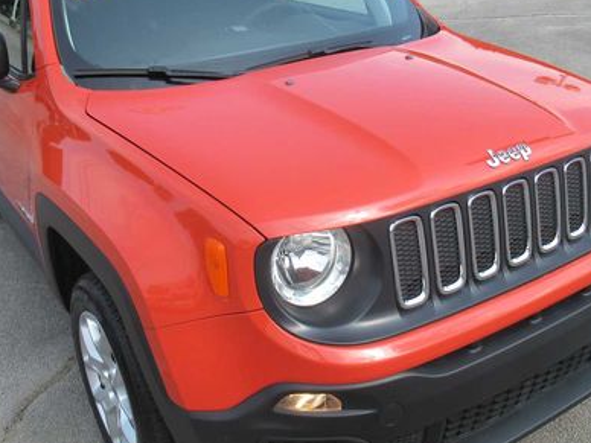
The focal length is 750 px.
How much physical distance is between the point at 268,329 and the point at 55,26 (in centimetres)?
161

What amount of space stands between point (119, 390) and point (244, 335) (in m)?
0.75

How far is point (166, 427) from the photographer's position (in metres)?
2.26

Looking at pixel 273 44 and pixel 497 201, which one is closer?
pixel 497 201

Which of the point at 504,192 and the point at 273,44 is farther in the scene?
the point at 273,44

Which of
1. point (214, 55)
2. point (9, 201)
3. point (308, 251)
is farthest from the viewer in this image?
point (9, 201)

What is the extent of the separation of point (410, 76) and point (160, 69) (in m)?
0.90

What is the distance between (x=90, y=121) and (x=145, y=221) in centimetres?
56

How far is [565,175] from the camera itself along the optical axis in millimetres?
2240

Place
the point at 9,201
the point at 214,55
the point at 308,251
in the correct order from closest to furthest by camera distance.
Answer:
1. the point at 308,251
2. the point at 214,55
3. the point at 9,201

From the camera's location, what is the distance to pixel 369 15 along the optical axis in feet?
10.9

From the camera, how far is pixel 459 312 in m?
2.02

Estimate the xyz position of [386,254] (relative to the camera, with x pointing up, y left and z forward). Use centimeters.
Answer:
(-8, -23, 193)

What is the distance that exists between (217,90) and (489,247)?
1.05m

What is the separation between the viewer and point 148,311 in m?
2.05

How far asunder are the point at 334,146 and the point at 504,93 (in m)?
0.72

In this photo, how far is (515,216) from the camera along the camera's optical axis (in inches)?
84.6

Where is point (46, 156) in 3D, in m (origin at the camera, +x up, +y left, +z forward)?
(0.24, 0.90, 2.70)

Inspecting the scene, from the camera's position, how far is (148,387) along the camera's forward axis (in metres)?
2.23

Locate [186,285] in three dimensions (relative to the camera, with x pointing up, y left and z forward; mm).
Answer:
(-165, 284, 1973)

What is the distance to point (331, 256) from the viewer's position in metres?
1.95

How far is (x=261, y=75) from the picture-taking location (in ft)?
8.73

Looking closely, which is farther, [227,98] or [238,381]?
[227,98]
